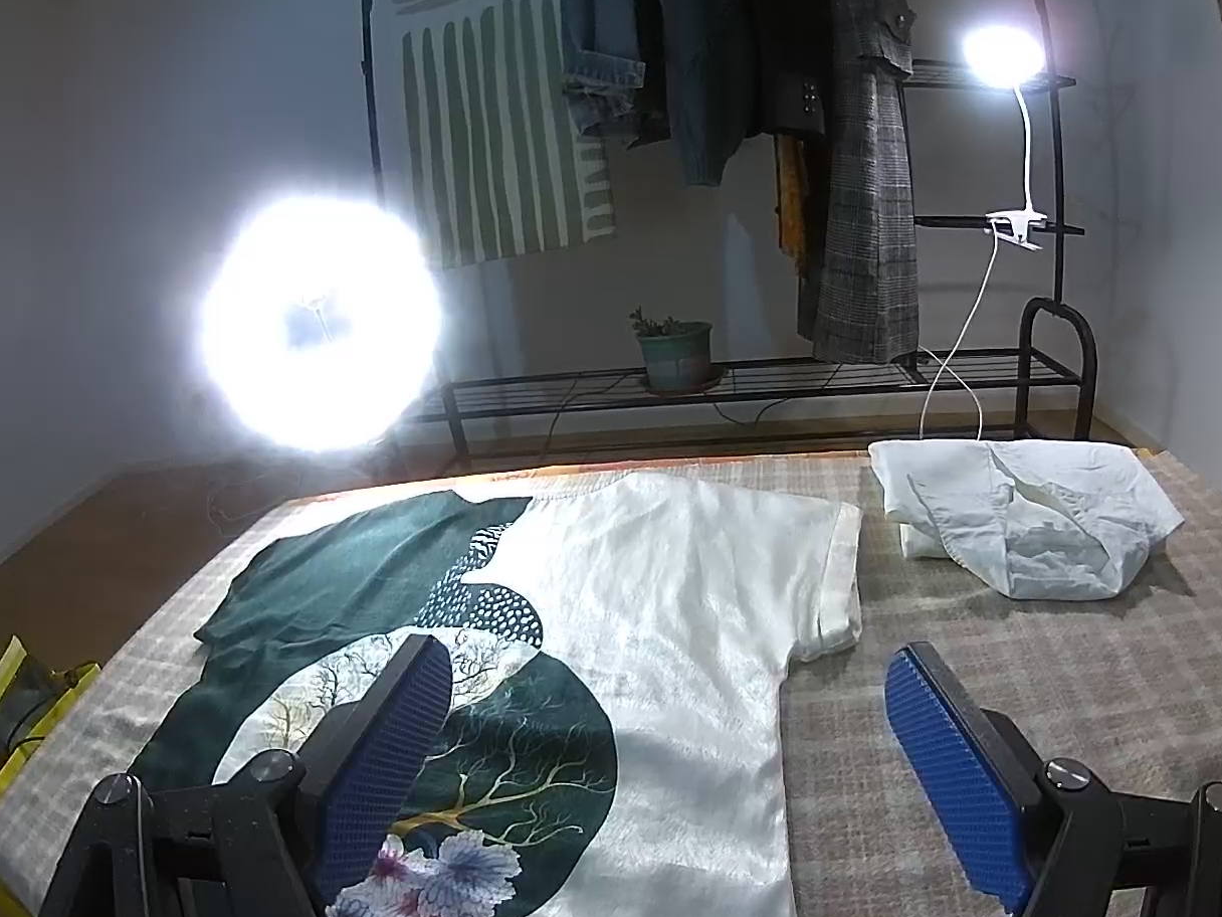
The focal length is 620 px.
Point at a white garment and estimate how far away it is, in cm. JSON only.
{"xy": [1040, 518], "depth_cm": 43.7}
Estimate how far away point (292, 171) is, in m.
1.393
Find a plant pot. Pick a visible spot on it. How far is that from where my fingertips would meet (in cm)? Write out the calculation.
Where the fingertips would meet: at (667, 641), depth ≈ 12.9 cm
Plant pot: at (677, 359), depth ≈ 116.9 cm
Forward = object depth - fingertip depth = 116.9 - 12.9 = 104.0 cm
Right of the fingertips ≈ 2.9 cm
Down from the fingertips ≈ -25.0 cm
Straight-line distance = √(forward² + right² + down²) = √(104.0² + 2.9² + (-25.0)²) = 107.0 cm
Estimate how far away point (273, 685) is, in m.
0.389
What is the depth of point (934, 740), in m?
0.093
